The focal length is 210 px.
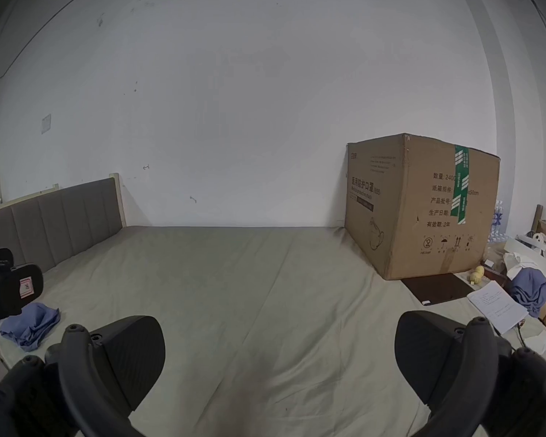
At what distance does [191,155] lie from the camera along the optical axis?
113.6 centimetres

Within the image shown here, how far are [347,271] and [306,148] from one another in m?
0.715

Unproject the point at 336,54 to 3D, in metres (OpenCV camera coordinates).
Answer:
(0.364, -0.945, 0.922)

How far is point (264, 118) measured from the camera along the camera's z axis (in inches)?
42.03

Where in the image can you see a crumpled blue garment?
[30, 323]

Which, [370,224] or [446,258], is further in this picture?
[370,224]

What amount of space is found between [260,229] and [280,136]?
532 millimetres

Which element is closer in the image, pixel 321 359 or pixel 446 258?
pixel 321 359

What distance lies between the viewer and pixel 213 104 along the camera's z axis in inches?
41.26

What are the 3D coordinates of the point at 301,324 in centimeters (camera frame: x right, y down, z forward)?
(6.9, 26.0, 46.8)

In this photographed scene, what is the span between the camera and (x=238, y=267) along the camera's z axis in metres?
0.750

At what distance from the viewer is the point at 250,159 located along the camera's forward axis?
113.7 centimetres

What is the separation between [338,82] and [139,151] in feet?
4.236

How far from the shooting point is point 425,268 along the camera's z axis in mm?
615

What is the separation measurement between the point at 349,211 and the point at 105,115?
176.8 cm

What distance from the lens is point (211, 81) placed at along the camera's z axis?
3.299 ft

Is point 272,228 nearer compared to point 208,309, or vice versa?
point 208,309

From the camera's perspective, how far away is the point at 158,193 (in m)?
1.207
